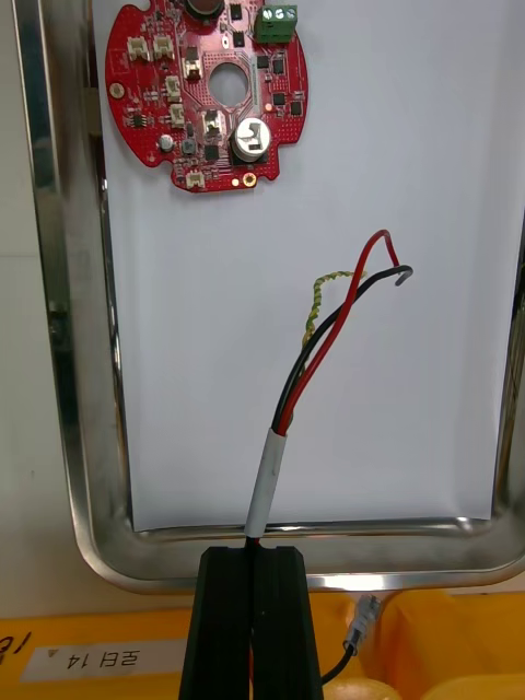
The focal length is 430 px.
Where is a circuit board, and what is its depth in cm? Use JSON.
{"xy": [158, 73], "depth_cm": 18.8}
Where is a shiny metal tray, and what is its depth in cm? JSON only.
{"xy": [57, 55], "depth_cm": 17.6}
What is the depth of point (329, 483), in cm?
25.0
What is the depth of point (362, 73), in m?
0.200
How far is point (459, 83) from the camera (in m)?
0.203
